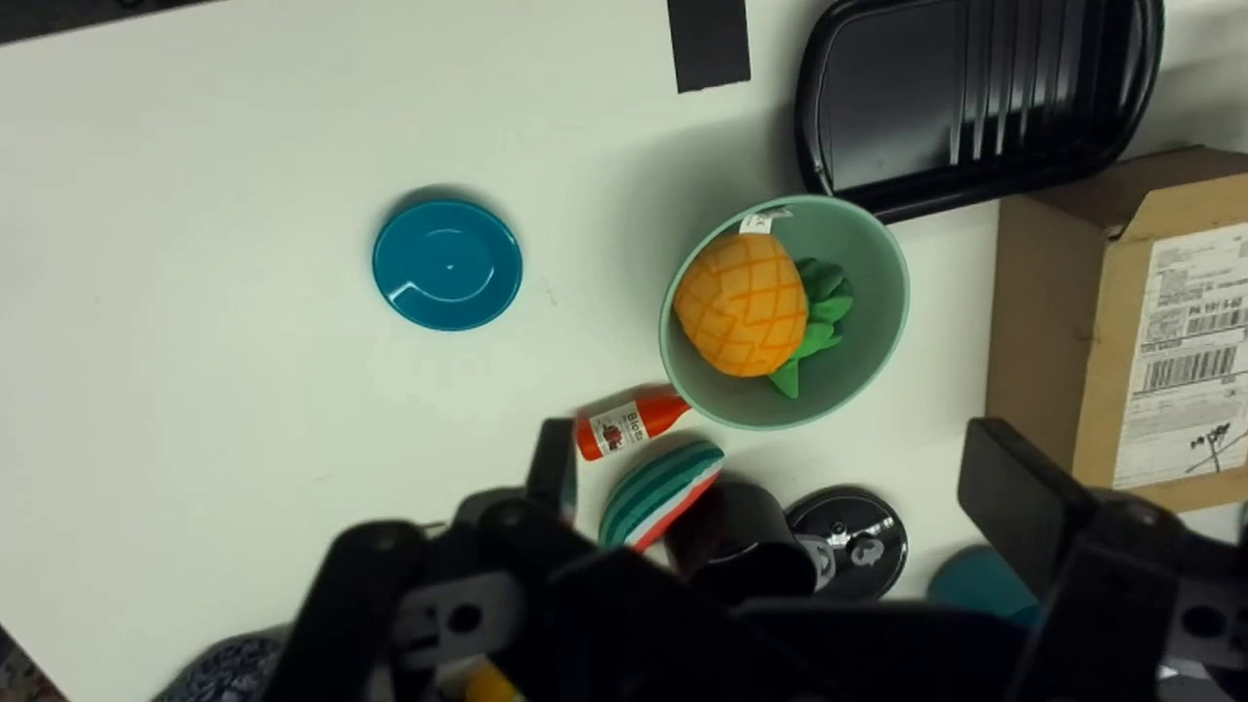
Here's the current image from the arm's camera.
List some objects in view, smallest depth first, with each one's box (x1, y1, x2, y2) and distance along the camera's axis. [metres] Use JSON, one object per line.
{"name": "orange pineapple plush toy", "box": [674, 234, 807, 377], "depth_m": 0.444}
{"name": "green bowl", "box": [659, 195, 909, 430], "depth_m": 0.478}
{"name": "cardboard box", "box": [987, 148, 1248, 511], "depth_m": 0.484}
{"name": "blue saucer", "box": [372, 200, 522, 331], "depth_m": 0.492}
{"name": "black tray", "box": [796, 0, 1163, 221], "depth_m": 0.495}
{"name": "black mug", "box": [665, 479, 816, 605], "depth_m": 0.544}
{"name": "red sauce bottle", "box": [576, 394, 690, 461], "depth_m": 0.547}
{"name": "watermelon plush toy", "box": [599, 440, 724, 552], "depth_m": 0.565}
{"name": "black round lid", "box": [786, 487, 908, 602], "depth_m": 0.632}

